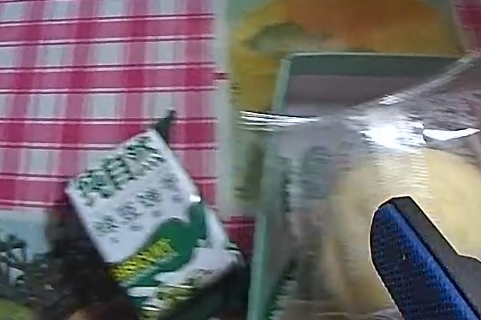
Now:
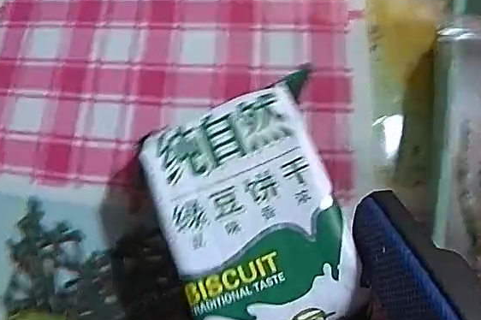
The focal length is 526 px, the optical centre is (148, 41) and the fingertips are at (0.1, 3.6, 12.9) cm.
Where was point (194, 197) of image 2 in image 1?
[106, 212]
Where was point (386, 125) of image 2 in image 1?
[240, 157]
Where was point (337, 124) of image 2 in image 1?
[205, 158]
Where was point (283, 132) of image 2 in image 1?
[159, 160]
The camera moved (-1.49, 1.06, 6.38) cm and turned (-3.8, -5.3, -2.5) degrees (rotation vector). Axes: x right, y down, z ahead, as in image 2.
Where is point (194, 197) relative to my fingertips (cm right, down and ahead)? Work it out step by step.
Match in image 1: (106, 212)
Lens distortion: too large to triangulate
Depth by eye ~ 12.0 cm
Right of the camera = (x - centre x) * depth / focal length = (194 - 148) * 12.0 / 526 = 1.0 cm
Down from the camera = (y - centre y) * depth / focal length = (197 - 41) * 12.0 / 526 = 3.6 cm
From the fingertips = (right, down, depth) - fingertips = (1.0, 3.6, 12.0) - (0.1, 3.6, 12.9) = (0.9, 0.0, -0.9) cm
Is that point where the fingertips would close? yes
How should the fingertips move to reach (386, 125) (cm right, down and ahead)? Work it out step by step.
Match in image 1: (240, 157)
Lens distortion: too large to triangulate
Depth by eye ~ 14.2 cm
Right of the camera ~ 7.0 cm
Down from the camera ~ 2.5 cm
From the fingertips = (right, down, depth) - fingertips = (7.0, 2.5, 14.2) - (0.1, 3.6, 12.9) = (6.9, -1.1, 1.3) cm
Is that point where the fingertips would close? no
